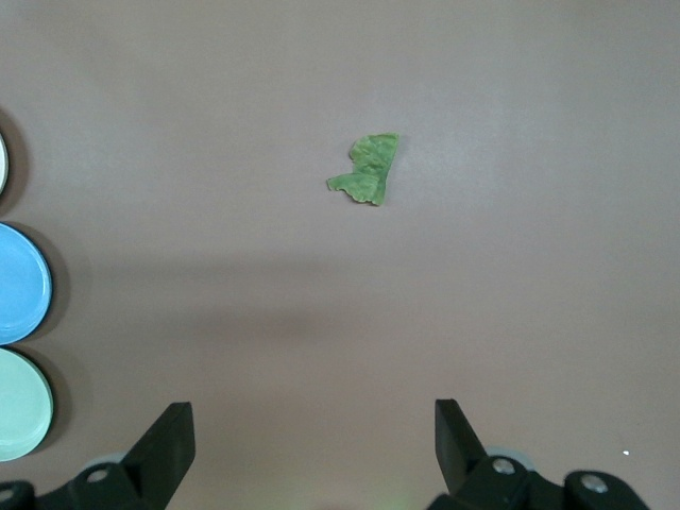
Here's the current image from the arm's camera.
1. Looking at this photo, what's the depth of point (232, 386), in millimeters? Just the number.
675
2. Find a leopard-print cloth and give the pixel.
not in this picture
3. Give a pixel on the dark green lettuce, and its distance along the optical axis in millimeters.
(367, 171), 613 millimeters
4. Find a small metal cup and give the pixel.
no small metal cup in view
